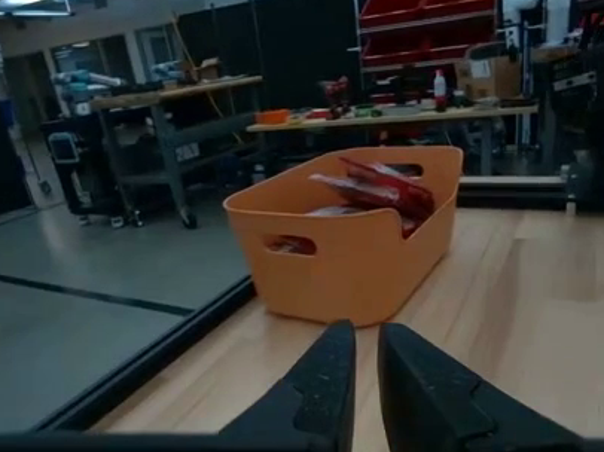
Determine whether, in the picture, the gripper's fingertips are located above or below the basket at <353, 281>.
Below.
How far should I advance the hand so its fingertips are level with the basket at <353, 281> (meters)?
About 0.310 m.
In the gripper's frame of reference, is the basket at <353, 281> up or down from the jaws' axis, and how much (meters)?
Down: 0.112 m.
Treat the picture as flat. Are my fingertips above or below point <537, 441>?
Above.
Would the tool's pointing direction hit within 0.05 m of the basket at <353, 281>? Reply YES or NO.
NO.
